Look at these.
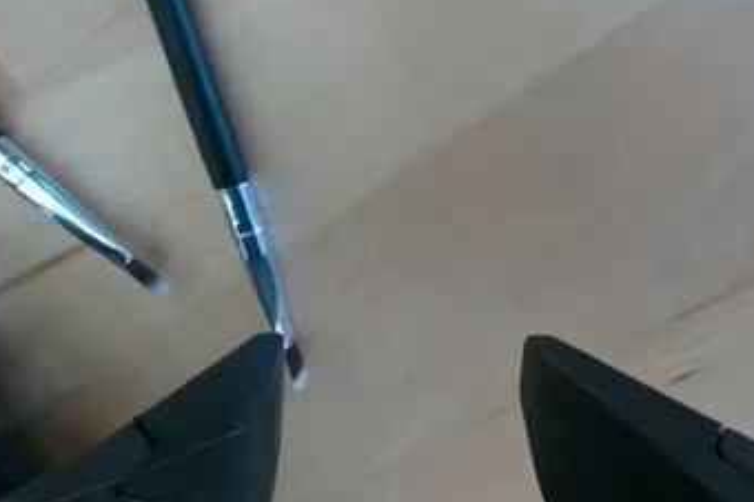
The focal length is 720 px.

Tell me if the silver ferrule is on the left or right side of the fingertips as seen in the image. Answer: left
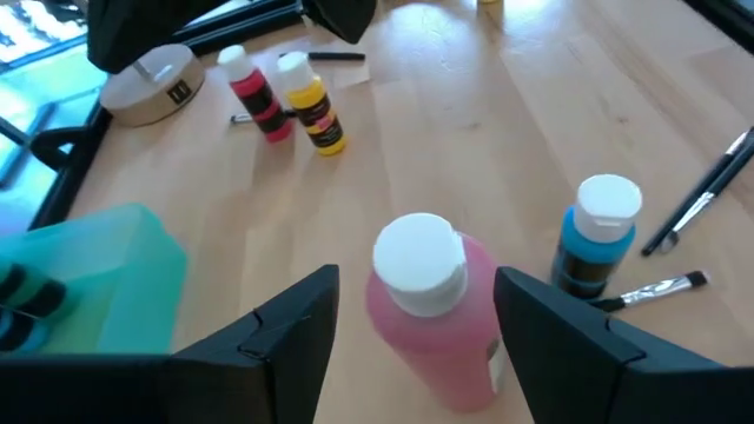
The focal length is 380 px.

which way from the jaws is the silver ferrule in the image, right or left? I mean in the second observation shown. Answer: right
